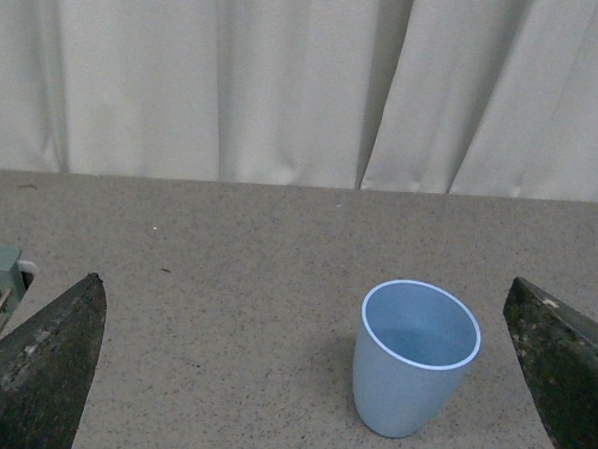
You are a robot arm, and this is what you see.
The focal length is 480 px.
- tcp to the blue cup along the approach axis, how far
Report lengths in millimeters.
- In the pointing direction, the distance still to close between the jaws and the blue cup is 192 mm.
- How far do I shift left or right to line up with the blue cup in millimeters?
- Measured left/right from the fingertips, the blue cup sits 117 mm right.
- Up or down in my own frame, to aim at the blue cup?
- In the wrist camera image, pointing straight at the blue cup requires the gripper to move down.
